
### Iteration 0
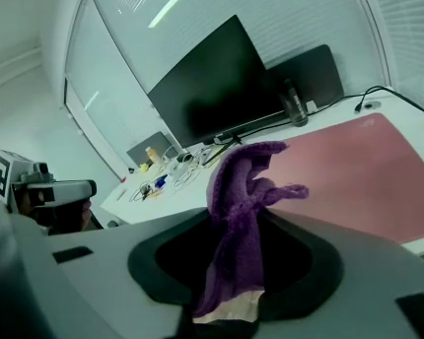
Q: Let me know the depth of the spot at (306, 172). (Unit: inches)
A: Around 13.6 in
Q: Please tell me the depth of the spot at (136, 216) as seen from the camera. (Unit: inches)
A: Around 31.2 in

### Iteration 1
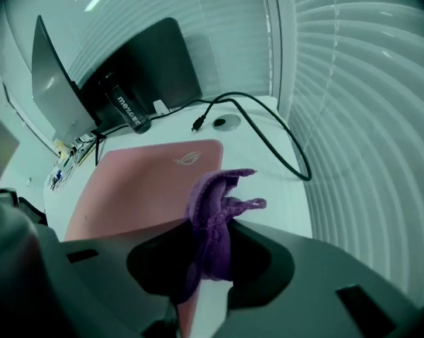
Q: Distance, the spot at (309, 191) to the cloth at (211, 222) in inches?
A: Around 10.0 in
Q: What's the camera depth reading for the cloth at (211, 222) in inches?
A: Around 3.2 in
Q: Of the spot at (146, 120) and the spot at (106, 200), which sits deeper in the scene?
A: The spot at (146, 120)
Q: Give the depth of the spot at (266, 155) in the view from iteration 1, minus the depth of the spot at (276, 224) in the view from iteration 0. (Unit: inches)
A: 4.0 in
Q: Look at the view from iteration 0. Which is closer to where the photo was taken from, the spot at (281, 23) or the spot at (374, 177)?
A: The spot at (374, 177)
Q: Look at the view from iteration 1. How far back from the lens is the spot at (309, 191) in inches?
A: Around 8.4 in
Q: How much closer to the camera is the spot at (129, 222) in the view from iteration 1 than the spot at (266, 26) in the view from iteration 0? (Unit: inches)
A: 8.7 in
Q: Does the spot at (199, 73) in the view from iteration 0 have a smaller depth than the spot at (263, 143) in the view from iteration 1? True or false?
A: False
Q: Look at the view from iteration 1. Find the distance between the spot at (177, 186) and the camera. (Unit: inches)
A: Around 7.4 in
